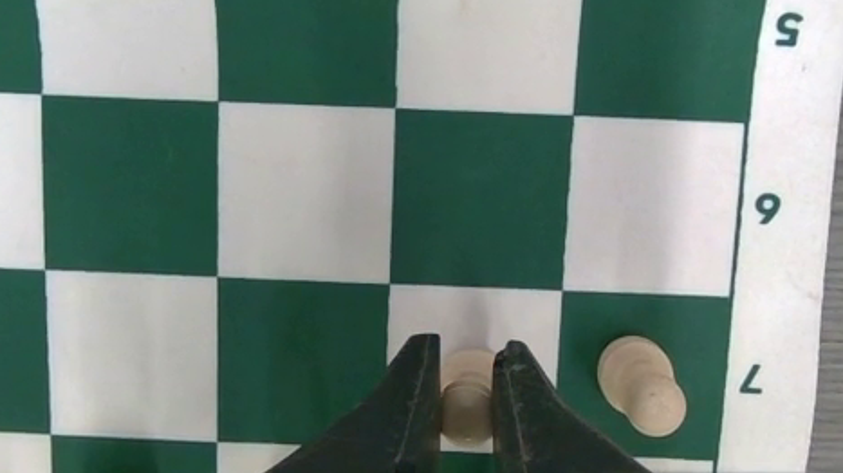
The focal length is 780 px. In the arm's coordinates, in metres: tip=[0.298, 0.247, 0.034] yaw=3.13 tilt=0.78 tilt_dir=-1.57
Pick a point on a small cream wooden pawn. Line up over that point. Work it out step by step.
Small cream wooden pawn: pixel (634, 370)
Where the gripper would land: (466, 337)
Error right in the image ≈ 0.034 m
Error up in the image ≈ -0.005 m
Image right, in the arm's axes = (cos(yaw), sin(yaw)) = (cos(3.13), sin(3.13)) = (-1.000, 0.012)
Image up, in the arm's axes = (-sin(yaw), cos(yaw)) = (-0.012, -1.000)
Move = error right · image right + error up · image up = 0.034 · (-1.000, 0.012) + (-0.005) · (-0.012, -1.000) = (-0.034, 0.005) m
New position = tip + move = (0.298, 0.247) + (-0.034, 0.005) = (0.264, 0.252) m
Distance to move = √((-0.034)² + 0.005²) = 0.034 m
Already lined up (within 0.02 m)? 0.034 ≥ 0.02, so no
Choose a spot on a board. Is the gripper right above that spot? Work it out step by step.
Board: pixel (226, 100)
Where the gripper would land: (466, 337)
Error right in the image ≈ -0.050 m
Error up in the image ≈ 0.049 m
Image right, in the arm's axes = (cos(yaw), sin(yaw)) = (cos(3.13), sin(3.13)) = (-1.000, 0.012)
Image up, in the arm's axes = (-sin(yaw), cos(yaw)) = (-0.012, -1.000)
Move = error right · image right + error up · image up = -0.050 · (-1.000, 0.012) + 0.049 · (-0.012, -1.000) = (0.049, -0.050) m
New position = tip + move = (0.298, 0.247) + (0.049, -0.050) = (0.347, 0.197) m
Distance to move = √(0.049² + (-0.050)²) = 0.070 m
Lined up (within 0.02 m)? 0.070 ≥ 0.02, so no
